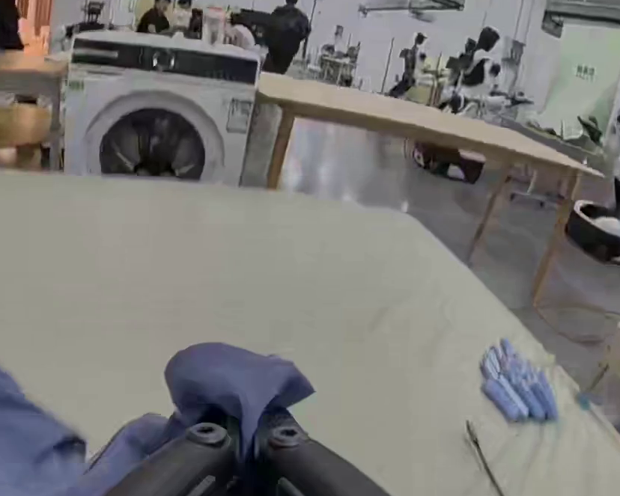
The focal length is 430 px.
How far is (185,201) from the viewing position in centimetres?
81.7

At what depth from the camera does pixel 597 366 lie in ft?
5.536

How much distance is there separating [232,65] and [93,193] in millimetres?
658

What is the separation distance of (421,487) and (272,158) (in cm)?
123.1

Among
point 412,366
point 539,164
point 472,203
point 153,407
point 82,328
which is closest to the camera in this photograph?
point 153,407

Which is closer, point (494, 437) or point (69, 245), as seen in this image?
point (494, 437)

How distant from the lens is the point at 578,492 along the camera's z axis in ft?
1.233

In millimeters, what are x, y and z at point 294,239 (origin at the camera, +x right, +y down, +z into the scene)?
(-28, -16, 781)

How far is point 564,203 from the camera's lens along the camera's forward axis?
1.998m

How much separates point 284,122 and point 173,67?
41.8 centimetres

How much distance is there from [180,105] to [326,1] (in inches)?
285.91

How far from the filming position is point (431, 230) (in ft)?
9.226

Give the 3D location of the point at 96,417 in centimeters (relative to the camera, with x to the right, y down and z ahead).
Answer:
(-18.8, 15.8, 33.5)

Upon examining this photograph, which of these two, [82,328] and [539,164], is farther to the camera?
[539,164]

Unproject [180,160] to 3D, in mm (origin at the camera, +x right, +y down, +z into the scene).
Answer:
(-432, -295, 1365)

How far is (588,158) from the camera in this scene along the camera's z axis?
11.688ft

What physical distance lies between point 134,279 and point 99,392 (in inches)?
8.28

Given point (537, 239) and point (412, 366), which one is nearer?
point (412, 366)

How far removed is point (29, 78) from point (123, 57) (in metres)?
0.364

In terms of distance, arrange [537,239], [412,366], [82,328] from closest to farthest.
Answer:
1. [82,328]
2. [412,366]
3. [537,239]

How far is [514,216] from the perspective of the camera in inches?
141.78

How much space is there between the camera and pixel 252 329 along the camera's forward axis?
1.700 ft

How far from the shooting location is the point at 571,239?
332.8cm
